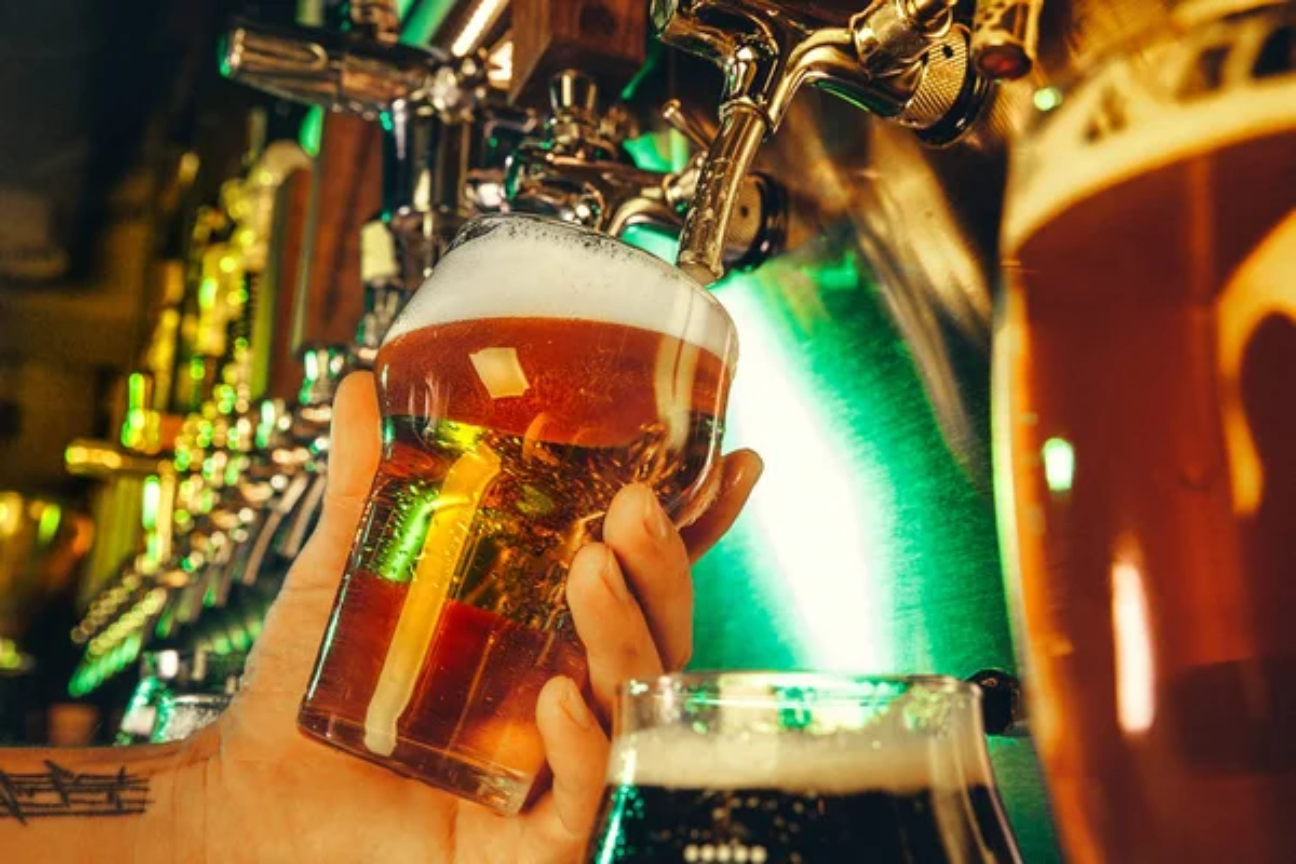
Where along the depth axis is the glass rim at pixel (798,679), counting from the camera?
Depth: 371 mm.
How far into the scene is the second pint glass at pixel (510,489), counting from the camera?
482 mm from the camera.
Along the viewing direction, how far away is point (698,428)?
I'd say 497 mm.
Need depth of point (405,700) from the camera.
Its depth is about 475 mm.
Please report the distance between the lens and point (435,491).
It's 491 mm away.
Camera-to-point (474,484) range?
Roughly 485 mm.
